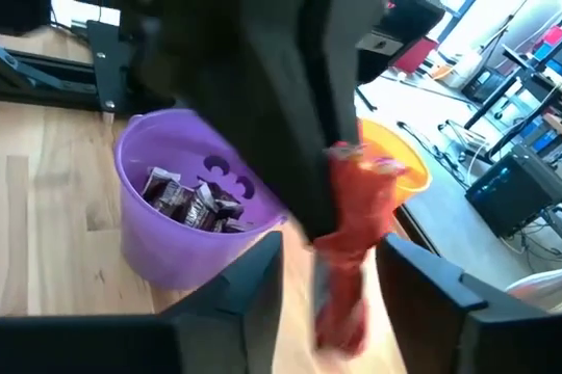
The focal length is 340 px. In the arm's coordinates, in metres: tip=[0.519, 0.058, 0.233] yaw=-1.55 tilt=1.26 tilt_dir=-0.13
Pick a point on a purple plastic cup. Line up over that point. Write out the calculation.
Purple plastic cup: pixel (177, 224)
Spot straight below the gripper: (336, 245)
Gap right in the image ≈ -0.052 m
Gap up in the image ≈ 0.089 m
Image right, in the arm's axes = (cos(yaw), sin(yaw)) = (cos(-1.55), sin(-1.55)) = (0.021, -1.000)
Image up, in the arm's axes = (-sin(yaw), cos(yaw)) = (1.000, 0.021)
Move = gap right * image right + gap up * image up = -0.052 * (0.021, -1.000) + 0.089 * (1.000, 0.021) = (0.088, 0.054) m
Target = tip + move = (0.519, 0.058) + (0.088, 0.054) = (0.607, 0.112) m
Distance to move = sqrt(0.088^2 + 0.054^2) = 0.103 m
Lined up before moving (within 0.02 m)? 0.103 >= 0.02, so no
